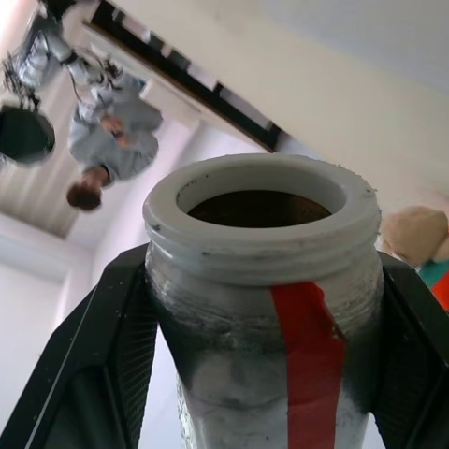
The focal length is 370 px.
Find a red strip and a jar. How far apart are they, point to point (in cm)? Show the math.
Red strip: at (315, 345), depth: about 6.1 cm
Jar: at (266, 282), depth: about 5.9 cm
Gap in the image plane: about 1.4 cm
Depth gap = 6.1 - 5.9 = 0.2 cm
Distance = sqrt(gap in the image plane^2 + depth gap^2) = sqrt(1.4^2 + 0.2^2) = 1.4 cm
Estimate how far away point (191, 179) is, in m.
0.07
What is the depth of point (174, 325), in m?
0.07
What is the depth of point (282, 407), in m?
0.07
